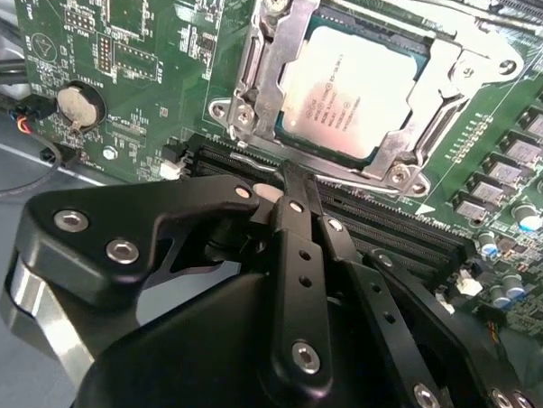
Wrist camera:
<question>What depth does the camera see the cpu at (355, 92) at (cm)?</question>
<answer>13.2 cm</answer>
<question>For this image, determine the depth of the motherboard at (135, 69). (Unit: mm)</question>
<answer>156 mm</answer>
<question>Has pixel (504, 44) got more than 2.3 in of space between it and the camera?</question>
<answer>Yes</answer>
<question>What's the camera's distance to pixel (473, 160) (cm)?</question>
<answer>14.6 cm</answer>
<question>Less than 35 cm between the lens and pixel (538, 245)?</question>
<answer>Yes</answer>
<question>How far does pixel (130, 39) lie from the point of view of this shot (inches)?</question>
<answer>5.8 in</answer>
